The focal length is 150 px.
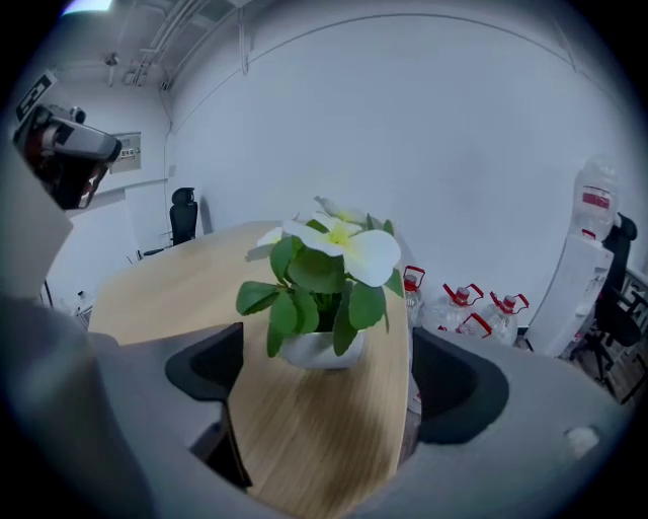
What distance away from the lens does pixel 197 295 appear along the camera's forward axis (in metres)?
0.238

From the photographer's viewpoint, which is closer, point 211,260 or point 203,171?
point 211,260

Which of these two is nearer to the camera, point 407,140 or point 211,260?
point 211,260

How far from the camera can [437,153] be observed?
528 mm

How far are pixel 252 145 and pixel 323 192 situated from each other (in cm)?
64.9

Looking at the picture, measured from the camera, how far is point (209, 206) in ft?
4.277

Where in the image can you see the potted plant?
[322,303]

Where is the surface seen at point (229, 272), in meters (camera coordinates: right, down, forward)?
(-0.219, 0.036, 0.322)

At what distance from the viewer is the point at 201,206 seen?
1.363 m

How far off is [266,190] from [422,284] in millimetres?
1141

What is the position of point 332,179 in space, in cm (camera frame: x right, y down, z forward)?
(4.6, -41.4, 77.7)

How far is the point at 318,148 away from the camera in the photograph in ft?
2.416

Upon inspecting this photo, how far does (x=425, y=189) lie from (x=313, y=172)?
59.2 centimetres

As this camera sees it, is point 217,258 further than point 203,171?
No

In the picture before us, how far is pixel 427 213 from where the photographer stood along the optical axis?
64.9 cm

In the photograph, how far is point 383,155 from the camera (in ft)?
2.077

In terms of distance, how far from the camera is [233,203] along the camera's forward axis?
3.738 ft

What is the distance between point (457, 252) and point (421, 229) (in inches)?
9.17
